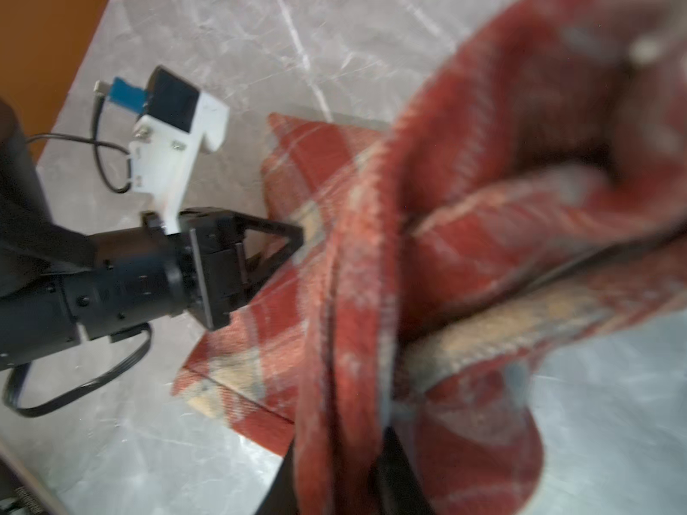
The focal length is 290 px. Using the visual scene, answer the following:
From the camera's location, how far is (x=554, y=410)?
0.196m

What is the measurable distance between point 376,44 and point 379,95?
0.054 meters

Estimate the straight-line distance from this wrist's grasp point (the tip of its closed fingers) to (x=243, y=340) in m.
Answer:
0.182

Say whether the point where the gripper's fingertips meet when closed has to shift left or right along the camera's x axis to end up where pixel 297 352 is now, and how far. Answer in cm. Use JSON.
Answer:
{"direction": "left", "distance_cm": 3.6}

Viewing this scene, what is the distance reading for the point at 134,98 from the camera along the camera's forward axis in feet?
0.543

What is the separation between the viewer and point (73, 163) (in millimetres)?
401

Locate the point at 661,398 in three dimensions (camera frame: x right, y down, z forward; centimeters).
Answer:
(19.7, 8.1, 18.0)

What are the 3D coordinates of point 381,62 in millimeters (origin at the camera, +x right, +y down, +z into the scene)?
(37, -179, 277)

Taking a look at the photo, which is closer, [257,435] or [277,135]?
[257,435]

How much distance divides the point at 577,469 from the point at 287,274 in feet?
0.773

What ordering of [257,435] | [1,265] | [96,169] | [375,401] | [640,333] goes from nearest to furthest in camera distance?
[375,401] < [1,265] < [640,333] < [257,435] < [96,169]

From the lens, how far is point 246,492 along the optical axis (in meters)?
0.252

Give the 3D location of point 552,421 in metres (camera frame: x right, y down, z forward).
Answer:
(0.140, 0.102, 0.195)

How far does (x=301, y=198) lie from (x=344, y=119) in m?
0.094

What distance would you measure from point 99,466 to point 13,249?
309 millimetres

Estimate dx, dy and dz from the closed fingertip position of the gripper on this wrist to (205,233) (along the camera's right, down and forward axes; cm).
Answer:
(-7.8, -6.1, 7.0)

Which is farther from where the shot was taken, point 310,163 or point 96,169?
point 96,169

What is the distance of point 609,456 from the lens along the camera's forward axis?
0.184m

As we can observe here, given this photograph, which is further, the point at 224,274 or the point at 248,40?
the point at 248,40

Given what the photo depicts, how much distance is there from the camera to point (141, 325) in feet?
0.586

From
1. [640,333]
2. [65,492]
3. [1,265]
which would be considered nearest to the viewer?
[1,265]

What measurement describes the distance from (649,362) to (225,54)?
0.474m

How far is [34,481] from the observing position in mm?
329

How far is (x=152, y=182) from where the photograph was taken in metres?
0.177

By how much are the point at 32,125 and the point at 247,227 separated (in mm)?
472

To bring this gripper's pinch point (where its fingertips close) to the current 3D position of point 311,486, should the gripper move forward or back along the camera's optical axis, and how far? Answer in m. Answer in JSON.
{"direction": "back", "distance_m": 0.031}

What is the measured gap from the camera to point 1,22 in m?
0.388
